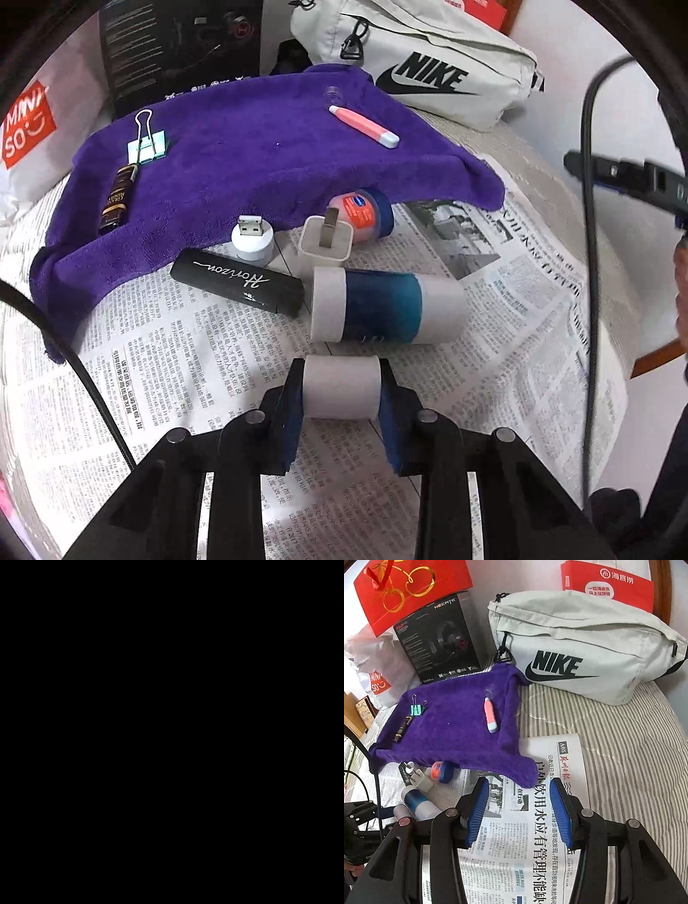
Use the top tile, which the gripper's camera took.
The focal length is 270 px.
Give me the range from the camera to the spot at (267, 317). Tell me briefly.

Approximately 137 mm.

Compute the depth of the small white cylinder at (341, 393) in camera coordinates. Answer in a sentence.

That's 100 mm.

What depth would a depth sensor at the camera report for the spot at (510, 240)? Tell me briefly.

Roughly 196 mm from the viewpoint.

